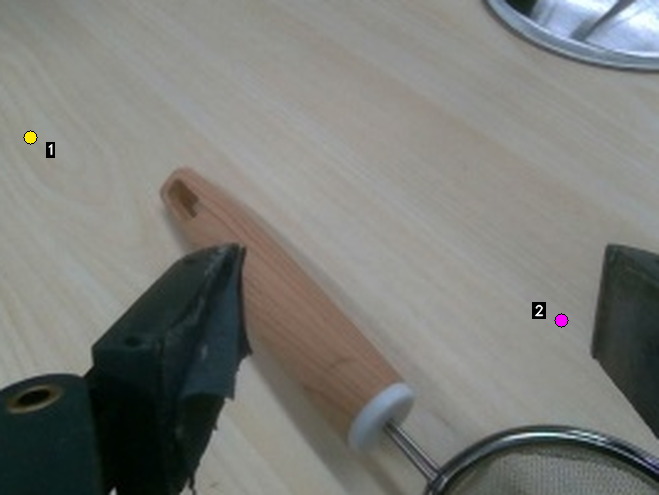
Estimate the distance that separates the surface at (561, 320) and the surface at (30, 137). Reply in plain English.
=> From the surface at (561, 320) to the surface at (30, 137) it is 227 mm.
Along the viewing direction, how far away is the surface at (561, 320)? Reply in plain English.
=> The depth at the surface at (561, 320) is 162 mm.
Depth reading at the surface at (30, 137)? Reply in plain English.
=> The distance from the camera to the surface at (30, 137) is 241 mm.
